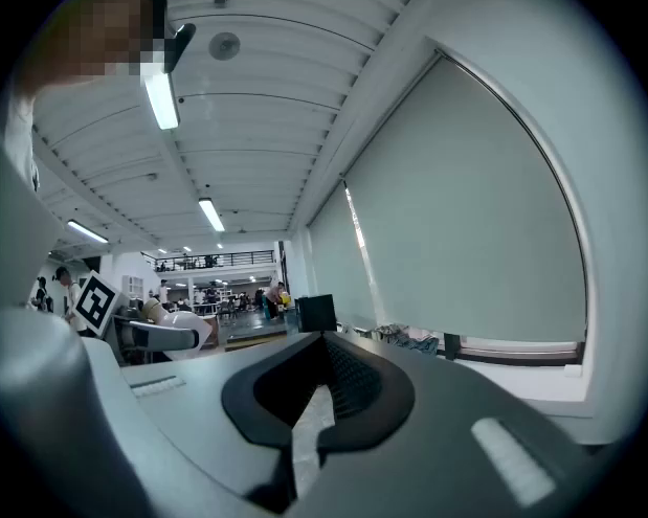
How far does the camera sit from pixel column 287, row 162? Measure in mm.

2081 millimeters

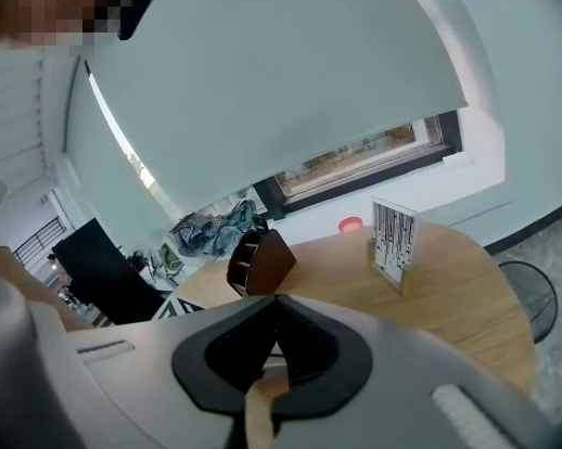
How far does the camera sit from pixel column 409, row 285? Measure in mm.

219 millimeters

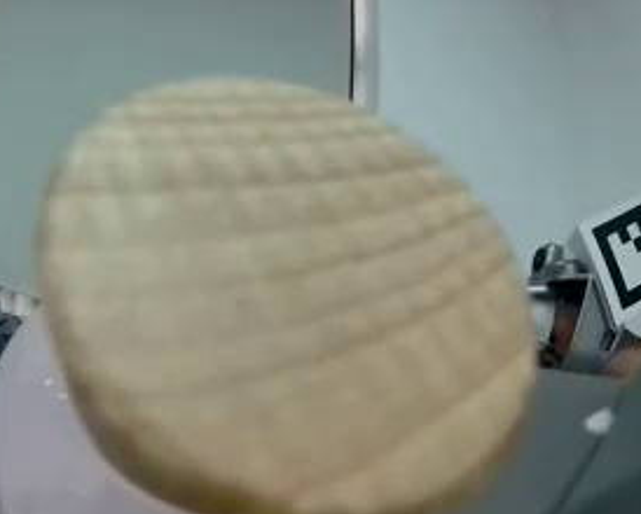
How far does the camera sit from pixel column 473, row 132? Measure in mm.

1357 millimeters

